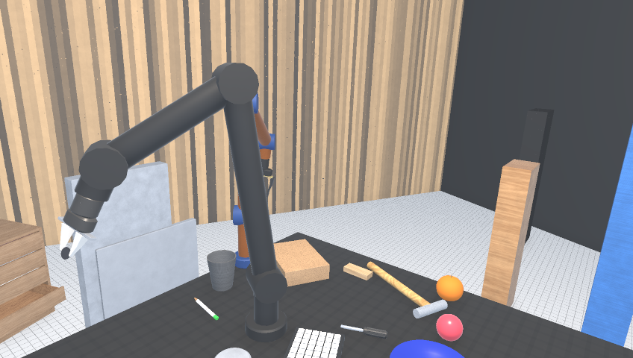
Is the box near (x=300, y=262) less than 2 m from the camera? Answer: Yes.
From the camera's point of view, which is nearer: the spot at (x=500, y=227) or the screwdriver near (x=369, y=331)? Tell me briefly. Answer: Going with the screwdriver near (x=369, y=331).
Camera-wise, the spot at (x=148, y=194) or the spot at (x=420, y=312), which is closer? Tell me briefly. Answer: It looks like the spot at (x=420, y=312) is nearer.
